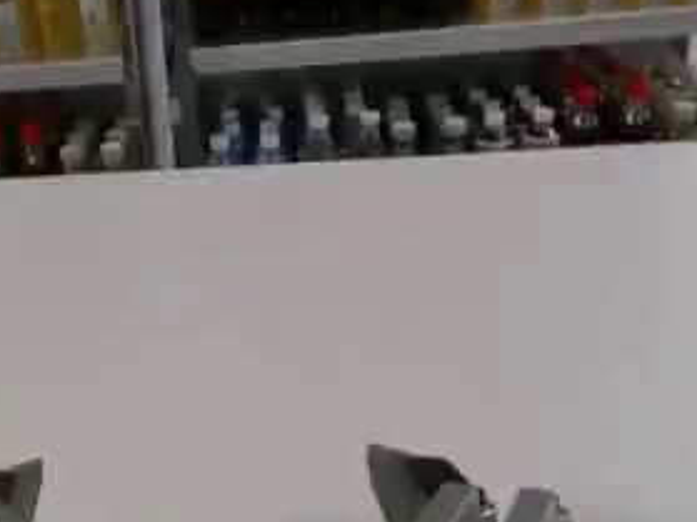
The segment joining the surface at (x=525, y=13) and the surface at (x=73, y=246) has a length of 1002 mm.
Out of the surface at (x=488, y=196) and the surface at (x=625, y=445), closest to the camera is the surface at (x=625, y=445).
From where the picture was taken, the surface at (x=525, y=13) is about 1346 mm away.
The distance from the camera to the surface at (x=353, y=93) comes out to 1498 mm.
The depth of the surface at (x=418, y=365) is 403 mm.
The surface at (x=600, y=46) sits 1563 mm from the camera.
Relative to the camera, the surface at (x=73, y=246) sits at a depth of 521 mm.
